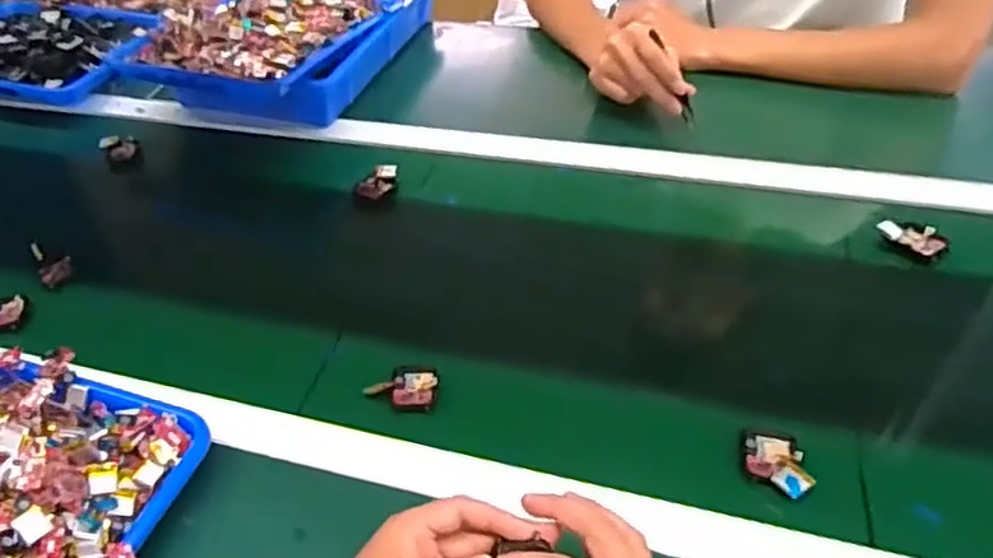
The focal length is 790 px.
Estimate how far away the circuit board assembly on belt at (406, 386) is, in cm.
64.6
